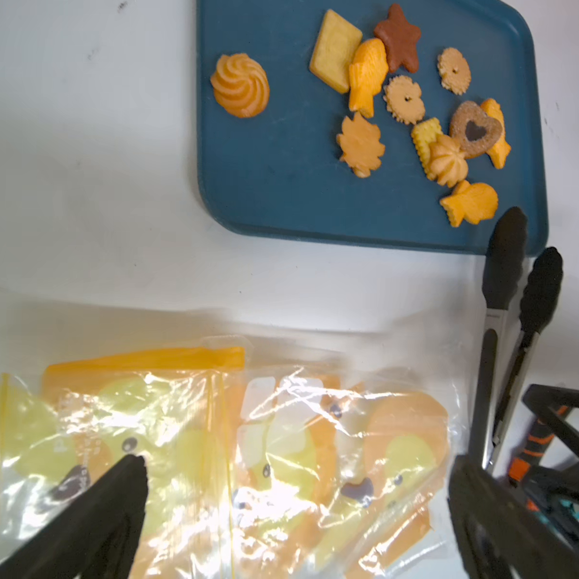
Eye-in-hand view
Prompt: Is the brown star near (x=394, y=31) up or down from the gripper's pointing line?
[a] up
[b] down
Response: a

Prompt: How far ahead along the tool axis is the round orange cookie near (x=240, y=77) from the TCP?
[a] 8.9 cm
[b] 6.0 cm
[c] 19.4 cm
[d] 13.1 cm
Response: c

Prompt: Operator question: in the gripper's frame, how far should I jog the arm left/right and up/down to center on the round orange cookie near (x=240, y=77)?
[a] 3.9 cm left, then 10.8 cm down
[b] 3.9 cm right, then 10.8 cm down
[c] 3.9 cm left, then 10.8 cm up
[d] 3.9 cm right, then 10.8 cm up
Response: c

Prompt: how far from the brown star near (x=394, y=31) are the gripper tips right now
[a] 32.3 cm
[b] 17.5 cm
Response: a

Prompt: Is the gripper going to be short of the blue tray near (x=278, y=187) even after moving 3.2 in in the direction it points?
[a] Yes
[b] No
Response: a

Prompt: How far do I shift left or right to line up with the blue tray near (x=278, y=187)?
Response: 1.4 cm left

